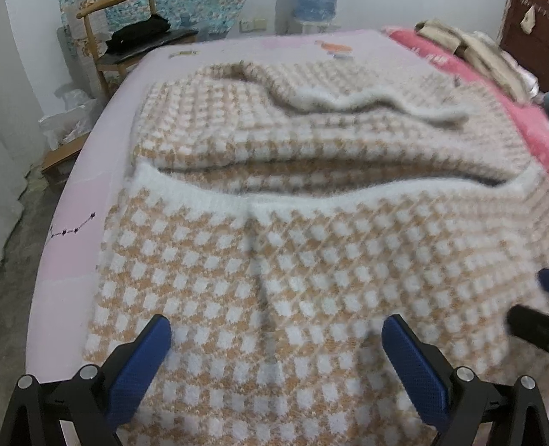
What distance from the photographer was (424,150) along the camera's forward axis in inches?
6.16

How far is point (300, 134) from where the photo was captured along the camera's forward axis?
6.42 inches

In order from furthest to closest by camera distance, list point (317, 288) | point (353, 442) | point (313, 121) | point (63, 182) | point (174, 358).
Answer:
point (63, 182) > point (313, 121) > point (317, 288) > point (174, 358) > point (353, 442)

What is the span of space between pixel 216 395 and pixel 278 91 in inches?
9.13

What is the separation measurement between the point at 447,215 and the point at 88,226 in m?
0.249

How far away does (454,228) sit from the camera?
126 mm

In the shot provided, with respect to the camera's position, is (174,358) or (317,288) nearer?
(174,358)

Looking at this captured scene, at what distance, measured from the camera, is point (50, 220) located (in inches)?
31.07

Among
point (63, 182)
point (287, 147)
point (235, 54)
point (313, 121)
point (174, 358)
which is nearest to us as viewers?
point (174, 358)

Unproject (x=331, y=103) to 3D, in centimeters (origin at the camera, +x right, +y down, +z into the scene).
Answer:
(4.6, -9.8, 19.3)

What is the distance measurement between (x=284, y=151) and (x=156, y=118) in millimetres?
105

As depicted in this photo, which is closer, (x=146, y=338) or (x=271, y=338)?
(x=146, y=338)

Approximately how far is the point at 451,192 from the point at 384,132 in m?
0.073

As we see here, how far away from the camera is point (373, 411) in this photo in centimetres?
8.4

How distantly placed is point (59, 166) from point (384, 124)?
113.0 centimetres

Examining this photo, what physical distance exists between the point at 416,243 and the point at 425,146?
0.081 metres

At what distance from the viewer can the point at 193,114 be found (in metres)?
0.192

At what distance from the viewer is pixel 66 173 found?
0.822 metres

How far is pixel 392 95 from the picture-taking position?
0.198 m

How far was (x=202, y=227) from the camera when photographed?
0.465 ft

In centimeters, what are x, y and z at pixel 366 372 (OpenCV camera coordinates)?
(4.1, 6.4, 9.5)

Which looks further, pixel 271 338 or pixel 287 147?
pixel 287 147

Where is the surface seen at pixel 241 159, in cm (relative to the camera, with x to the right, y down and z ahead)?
(-2.1, -4.1, 16.2)
